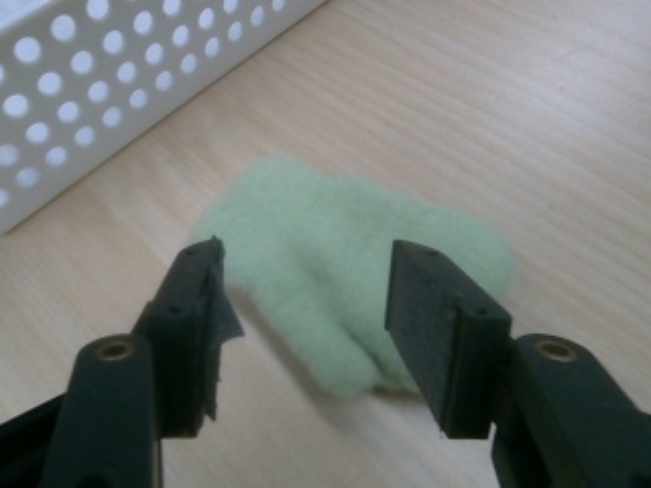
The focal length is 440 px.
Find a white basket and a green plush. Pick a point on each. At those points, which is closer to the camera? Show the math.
White basket: pixel (5, 116), depth ≈ 16.3 cm
Green plush: pixel (306, 224), depth ≈ 18.5 cm
Comparison: 16.3 < 18.5
Closer to the camera: white basket
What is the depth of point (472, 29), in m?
0.237
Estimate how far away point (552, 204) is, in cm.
18.6
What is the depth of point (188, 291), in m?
0.079
